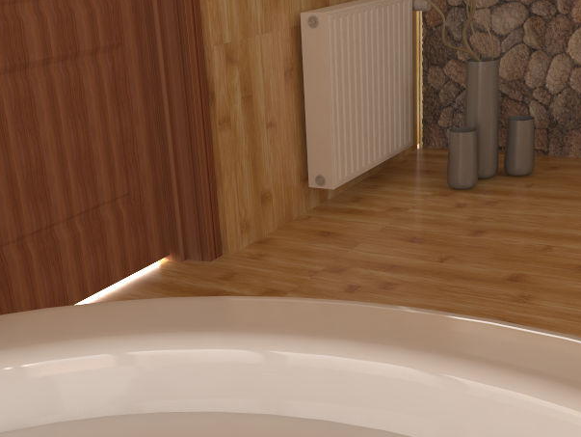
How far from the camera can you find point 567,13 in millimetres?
3447

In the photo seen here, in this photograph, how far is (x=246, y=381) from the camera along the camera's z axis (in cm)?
57

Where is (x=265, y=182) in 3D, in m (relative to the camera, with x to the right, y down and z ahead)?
(-0.08, -0.12, 2.87)

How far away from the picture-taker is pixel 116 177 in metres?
2.47

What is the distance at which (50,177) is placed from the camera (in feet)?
7.38

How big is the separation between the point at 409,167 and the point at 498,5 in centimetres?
73

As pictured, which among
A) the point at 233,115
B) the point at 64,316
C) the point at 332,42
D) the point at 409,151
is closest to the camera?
the point at 64,316

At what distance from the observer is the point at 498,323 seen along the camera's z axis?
0.57 meters

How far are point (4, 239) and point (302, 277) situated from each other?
87 centimetres

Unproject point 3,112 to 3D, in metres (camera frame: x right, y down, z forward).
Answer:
(-0.71, -0.26, 2.09)

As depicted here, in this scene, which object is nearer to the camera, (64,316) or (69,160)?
(64,316)

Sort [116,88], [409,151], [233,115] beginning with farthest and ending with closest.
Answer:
1. [409,151]
2. [233,115]
3. [116,88]

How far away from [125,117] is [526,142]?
63.7 inches

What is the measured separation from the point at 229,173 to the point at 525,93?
4.99 ft

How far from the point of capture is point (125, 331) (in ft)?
1.93

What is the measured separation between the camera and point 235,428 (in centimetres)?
56

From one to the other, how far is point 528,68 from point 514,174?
19.1 inches

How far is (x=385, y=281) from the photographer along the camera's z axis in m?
2.46

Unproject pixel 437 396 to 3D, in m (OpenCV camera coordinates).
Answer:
(0.09, 0.11, 0.53)

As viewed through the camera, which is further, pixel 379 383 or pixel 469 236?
pixel 469 236

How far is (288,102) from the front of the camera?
2943 mm

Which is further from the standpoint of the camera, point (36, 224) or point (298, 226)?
point (298, 226)

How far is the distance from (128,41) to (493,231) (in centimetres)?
130
